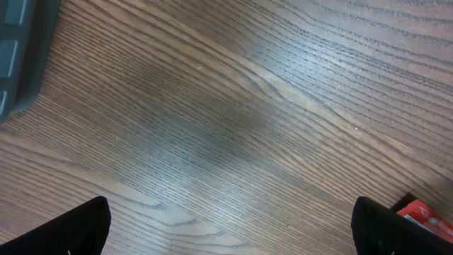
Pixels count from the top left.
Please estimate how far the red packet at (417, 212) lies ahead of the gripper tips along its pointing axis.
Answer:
0.090m
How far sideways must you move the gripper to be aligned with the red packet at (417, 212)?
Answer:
Right 0.182m
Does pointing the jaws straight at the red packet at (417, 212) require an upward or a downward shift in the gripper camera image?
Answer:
Down
